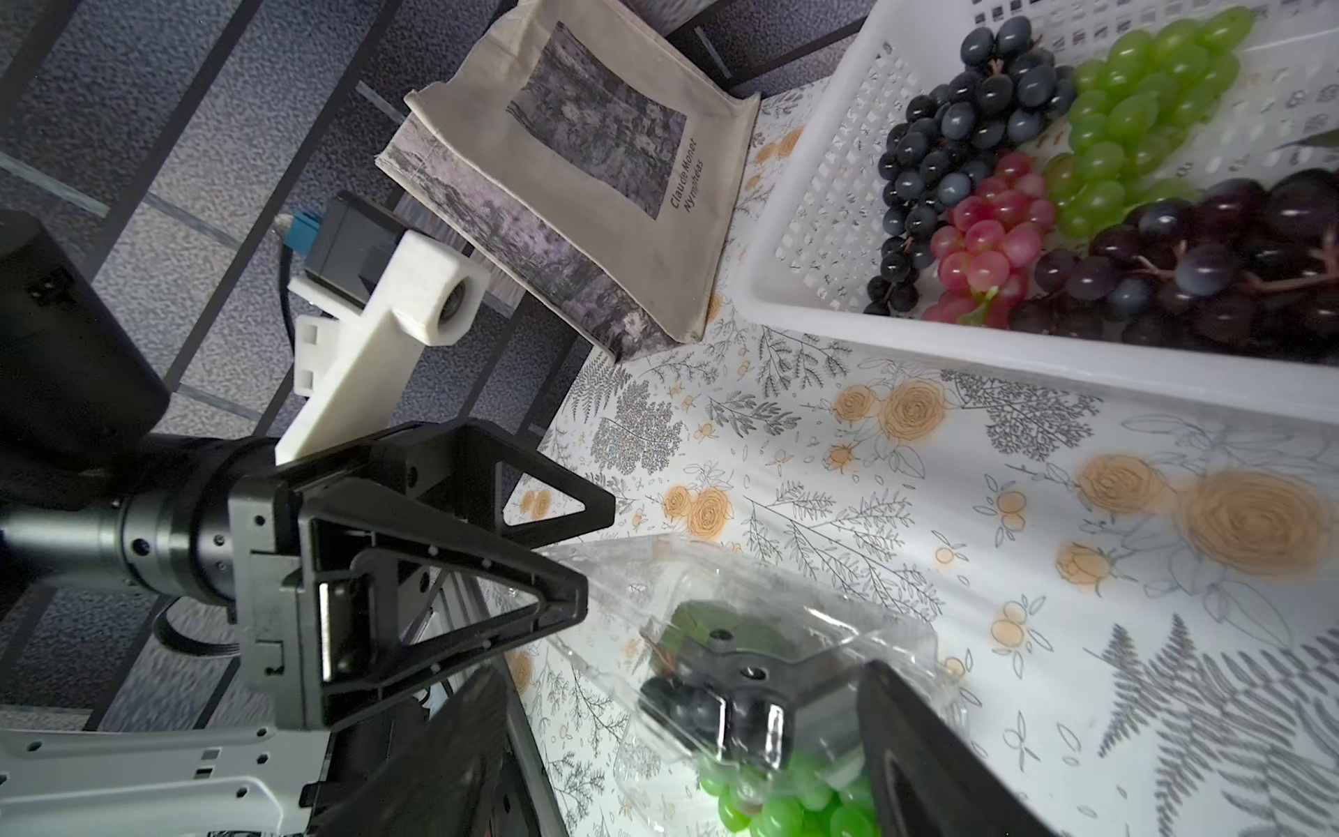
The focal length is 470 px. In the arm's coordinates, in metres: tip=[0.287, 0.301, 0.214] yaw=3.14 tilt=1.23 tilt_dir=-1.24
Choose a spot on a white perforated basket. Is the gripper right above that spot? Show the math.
White perforated basket: pixel (811, 263)
Going straight down, the gripper lands at: (974, 750)
Offset right in the image ≈ 0.007 m, after correcting for the viewing angle (in raw pixels, the point is left of the landing spot)
Offset up in the image ≈ 0.257 m
Image right, in the arm's axes = (cos(yaw), sin(yaw)) = (cos(3.14), sin(3.14)) = (-1.000, 0.002)
Image up, in the arm's axes = (-sin(yaw), cos(yaw)) = (-0.002, -1.000)
Move = offset right * image right + offset up * image up = 0.007 * (-1.000, 0.002) + 0.257 * (-0.002, -1.000) = (-0.008, -0.257) m
New position = tip + move = (0.287, 0.301) + (-0.008, -0.257) = (0.279, 0.044) m
Length of the move = sqrt((-0.008)^2 + (-0.257)^2) = 0.257 m
Lined up (within 0.02 m)? 0.257 >= 0.02, so no
